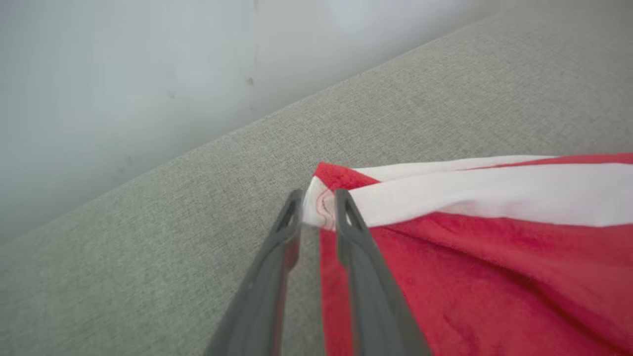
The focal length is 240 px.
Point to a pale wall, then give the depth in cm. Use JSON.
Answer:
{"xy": [148, 74], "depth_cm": 20.4}

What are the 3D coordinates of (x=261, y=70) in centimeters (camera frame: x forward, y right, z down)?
(25.9, -5.7, -10.9)

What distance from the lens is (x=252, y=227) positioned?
0.419ft

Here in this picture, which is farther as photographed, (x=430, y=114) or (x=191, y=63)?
(x=191, y=63)

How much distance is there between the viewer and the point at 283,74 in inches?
10.94

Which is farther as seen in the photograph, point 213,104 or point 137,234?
point 213,104

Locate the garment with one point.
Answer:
(494, 256)

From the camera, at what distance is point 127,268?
0.396ft

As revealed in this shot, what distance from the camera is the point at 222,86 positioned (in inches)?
9.83

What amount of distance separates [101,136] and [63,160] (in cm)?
4.4

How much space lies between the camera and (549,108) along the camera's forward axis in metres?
0.155

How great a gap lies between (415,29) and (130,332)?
420 mm

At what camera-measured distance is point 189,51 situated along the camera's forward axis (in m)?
0.207

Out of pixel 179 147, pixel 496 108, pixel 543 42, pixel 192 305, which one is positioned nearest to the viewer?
pixel 192 305

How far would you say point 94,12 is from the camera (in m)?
0.155

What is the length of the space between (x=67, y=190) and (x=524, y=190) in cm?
39.0

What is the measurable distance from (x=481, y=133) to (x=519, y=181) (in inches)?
1.57

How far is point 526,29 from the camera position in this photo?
212mm

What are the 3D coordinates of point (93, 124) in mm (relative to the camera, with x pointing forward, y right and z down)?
(210, -198, -42)
